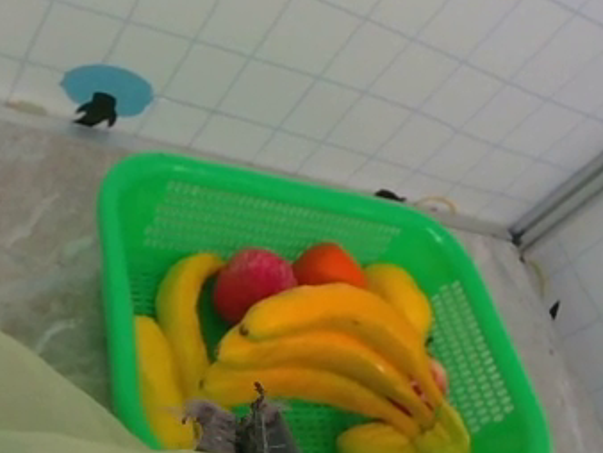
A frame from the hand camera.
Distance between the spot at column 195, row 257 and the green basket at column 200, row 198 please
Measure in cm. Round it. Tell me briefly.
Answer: Around 5cm.
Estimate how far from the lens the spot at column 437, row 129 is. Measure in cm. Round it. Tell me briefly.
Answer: 82cm from the camera.
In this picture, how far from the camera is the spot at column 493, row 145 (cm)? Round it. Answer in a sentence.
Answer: It's roughly 87cm from the lens.
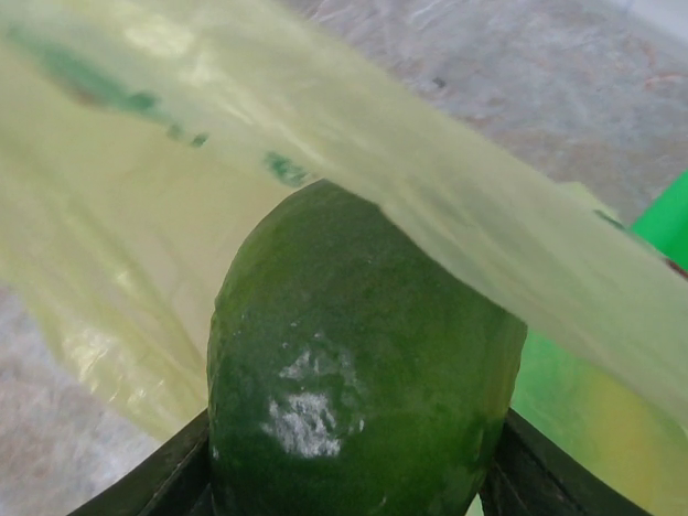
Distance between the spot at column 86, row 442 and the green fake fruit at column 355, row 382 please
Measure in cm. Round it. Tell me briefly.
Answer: Around 31cm.
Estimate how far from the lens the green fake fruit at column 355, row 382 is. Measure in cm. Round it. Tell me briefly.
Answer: 7cm from the camera.
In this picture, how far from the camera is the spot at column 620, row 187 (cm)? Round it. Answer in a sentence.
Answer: It's roughly 33cm from the lens.
